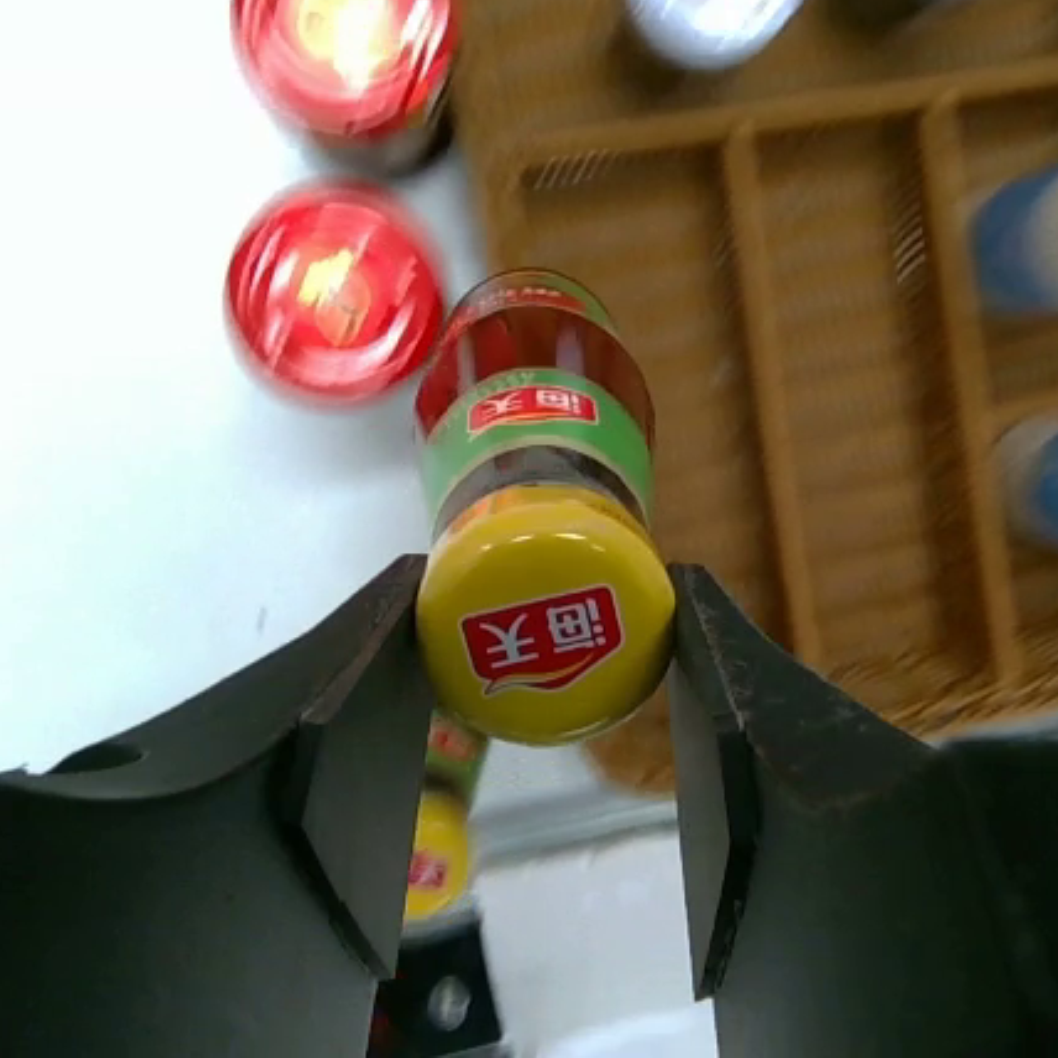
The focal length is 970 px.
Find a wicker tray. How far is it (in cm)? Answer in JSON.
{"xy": [878, 520], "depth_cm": 46.4}
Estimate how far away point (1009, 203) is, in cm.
38.8
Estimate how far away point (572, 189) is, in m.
0.42
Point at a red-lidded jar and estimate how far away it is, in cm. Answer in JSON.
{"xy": [344, 25], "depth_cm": 28.2}
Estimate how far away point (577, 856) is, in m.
0.48
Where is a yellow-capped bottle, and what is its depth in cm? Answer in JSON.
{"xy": [547, 587], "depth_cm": 11.9}
